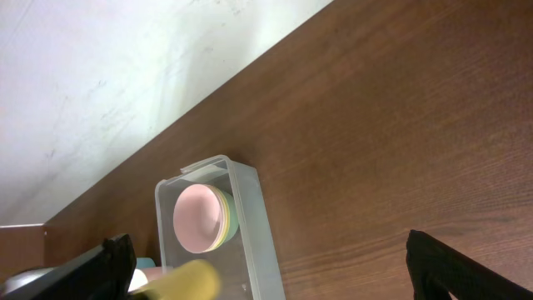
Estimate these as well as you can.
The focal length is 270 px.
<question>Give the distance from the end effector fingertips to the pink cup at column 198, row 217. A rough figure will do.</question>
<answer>0.43 metres</answer>
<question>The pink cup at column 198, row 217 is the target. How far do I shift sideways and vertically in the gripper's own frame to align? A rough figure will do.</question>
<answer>left by 0.12 metres, down by 0.25 metres</answer>
